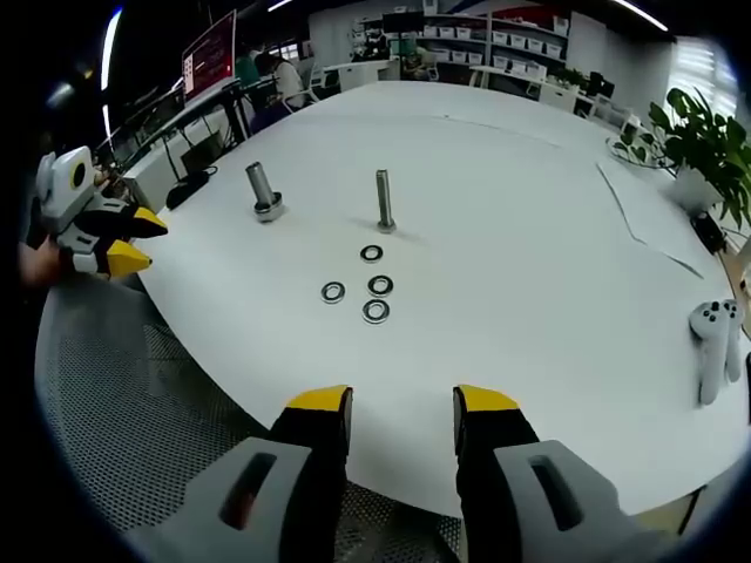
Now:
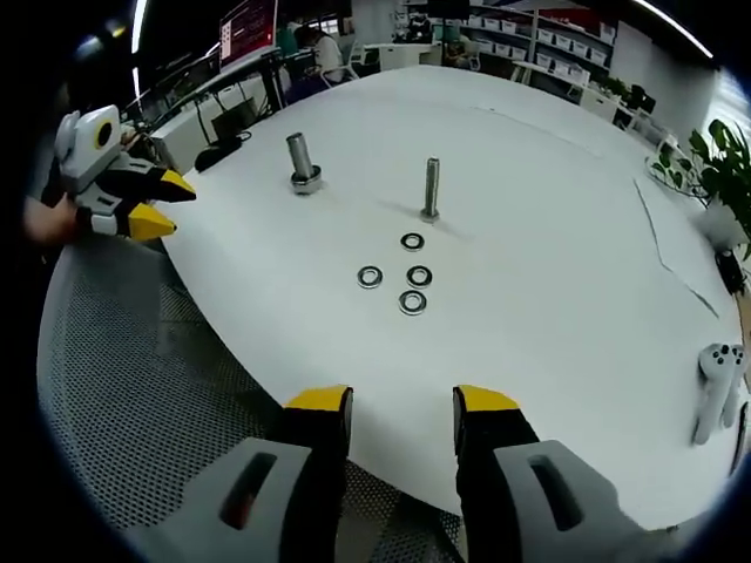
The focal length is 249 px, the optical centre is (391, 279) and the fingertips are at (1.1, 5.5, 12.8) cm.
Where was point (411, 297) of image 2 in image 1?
[374, 306]
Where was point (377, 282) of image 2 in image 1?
[340, 296]
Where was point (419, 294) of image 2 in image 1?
[382, 303]
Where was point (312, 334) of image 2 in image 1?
[283, 353]
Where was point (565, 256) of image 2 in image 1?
[529, 247]
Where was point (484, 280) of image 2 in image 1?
[445, 282]
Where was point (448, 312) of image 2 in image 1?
[412, 316]
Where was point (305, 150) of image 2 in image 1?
[264, 178]
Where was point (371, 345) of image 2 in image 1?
[339, 357]
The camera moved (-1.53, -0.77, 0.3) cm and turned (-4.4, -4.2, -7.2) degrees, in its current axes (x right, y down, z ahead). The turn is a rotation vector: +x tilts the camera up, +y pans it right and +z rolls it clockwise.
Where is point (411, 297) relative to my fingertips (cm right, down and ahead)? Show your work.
Same point in image 1: (374, 306)
Lens distortion: small
With the camera's turn undone = (374, 306) rotated by (4.4, 4.2, 7.2) degrees = (390, 286)
Shift in x = 390 − 411 = -21 px
Pixels from centre = 390 − 391 = -1 px
Depth = (focal length × move right − pixels from centre × move ahead) ÷ shift = (249 × (-1.53) − (-1) × 0.3) ÷ (-21) = (-380.97 − (-0.3)) ÷ (-21) = -380.67 ÷ (-21) = 18.1 cm
Right of the camera = (x − centre x) × depth ÷ focal length = (411 − 391) × 18.1 ÷ 249 = 1.5 cm
Down from the camera = (y − centre y) × depth ÷ focal length = (297 − 279) × 18.1 ÷ 249 = 1.3 cm
From the fingertips = (right, down, depth) − fingertips = (1.5, 1.3, 18.1) − (1.1, 5.5, 12.8) = (0.4, -4.2, 5.3) cm
Between the fingers? no
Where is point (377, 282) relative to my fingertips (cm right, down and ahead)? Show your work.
Same point in image 1: (340, 296)
Lens distortion: small
With the camera's turn undone = (340, 296) rotated by (4.4, 4.2, 7.2) degrees = (358, 272)
Shift in x = 358 − 377 = -19 px
Pixels from centre = 358 − 391 = -33 px
Depth = (focal length × move right − pixels from centre × move ahead) ÷ shift = (249 × (-1.53) − (-33) × 0.3) ÷ (-19) = (-380.97 − (-9.9)) ÷ (-19) = -371.07 ÷ (-19) = 19.5 cm
Right of the camera = (x − centre x) × depth ÷ focal length = (377 − 391) × 19.5 ÷ 249 = -1.1 cm
Down from the camera = (y − centre y) × depth ÷ focal length = (282 − 279) × 19.5 ÷ 249 = 0.2 cm
From the fingertips = (right, down, depth) − fingertips = (-1.1, 0.2, 19.5) − (1.1, 5.5, 12.8) = (-2.2, -5.3, 6.7) cm
Between the fingers? no
